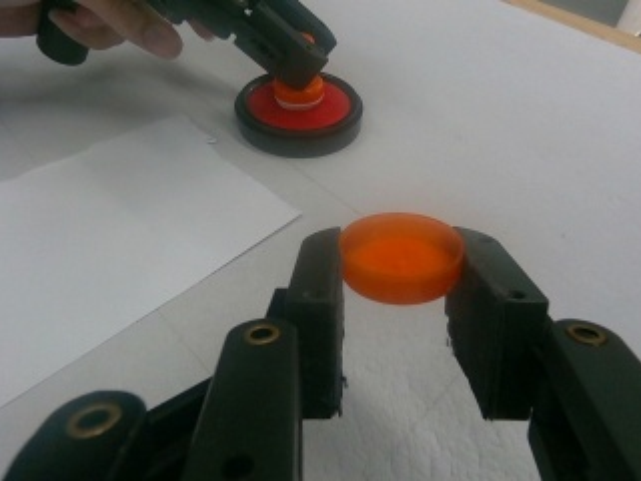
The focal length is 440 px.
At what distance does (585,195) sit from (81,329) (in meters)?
0.23

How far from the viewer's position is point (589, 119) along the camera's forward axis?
255 mm

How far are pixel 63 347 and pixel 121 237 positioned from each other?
50mm

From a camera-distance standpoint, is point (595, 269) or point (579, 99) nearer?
point (595, 269)

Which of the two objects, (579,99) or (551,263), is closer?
(551,263)

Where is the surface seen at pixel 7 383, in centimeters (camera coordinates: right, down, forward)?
(-9.8, 4.5, 14.6)

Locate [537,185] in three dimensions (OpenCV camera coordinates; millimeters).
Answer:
(111, -28, 213)

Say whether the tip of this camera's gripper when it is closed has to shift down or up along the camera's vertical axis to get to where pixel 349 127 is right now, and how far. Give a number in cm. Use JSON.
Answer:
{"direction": "up", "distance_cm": 6.5}

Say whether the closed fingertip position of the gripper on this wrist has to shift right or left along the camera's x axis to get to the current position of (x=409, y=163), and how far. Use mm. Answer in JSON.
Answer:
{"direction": "right", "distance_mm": 28}

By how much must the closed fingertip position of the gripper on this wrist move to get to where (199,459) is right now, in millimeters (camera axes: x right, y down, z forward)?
(-31, 17, -64)

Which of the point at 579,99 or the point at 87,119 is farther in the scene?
the point at 579,99

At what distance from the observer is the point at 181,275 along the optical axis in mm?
174

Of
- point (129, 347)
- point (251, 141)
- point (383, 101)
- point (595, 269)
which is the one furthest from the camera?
point (383, 101)

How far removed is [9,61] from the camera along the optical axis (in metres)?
0.28

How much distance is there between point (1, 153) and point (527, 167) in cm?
26.3

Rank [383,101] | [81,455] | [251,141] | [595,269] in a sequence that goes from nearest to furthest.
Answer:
1. [81,455]
2. [595,269]
3. [251,141]
4. [383,101]

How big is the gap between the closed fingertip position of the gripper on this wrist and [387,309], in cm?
5.7

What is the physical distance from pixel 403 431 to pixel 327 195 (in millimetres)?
111

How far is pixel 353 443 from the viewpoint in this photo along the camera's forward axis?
132 millimetres

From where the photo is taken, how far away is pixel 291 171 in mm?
217

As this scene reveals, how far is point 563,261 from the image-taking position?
18.0cm

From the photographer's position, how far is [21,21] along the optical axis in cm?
23.3

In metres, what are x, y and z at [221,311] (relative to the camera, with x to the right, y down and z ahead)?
(-0.036, 0.026, 0.163)

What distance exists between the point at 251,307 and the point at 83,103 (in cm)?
17.1

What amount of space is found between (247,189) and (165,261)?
5.2 cm

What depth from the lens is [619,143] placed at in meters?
0.24

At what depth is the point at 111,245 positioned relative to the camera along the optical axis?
0.18 meters
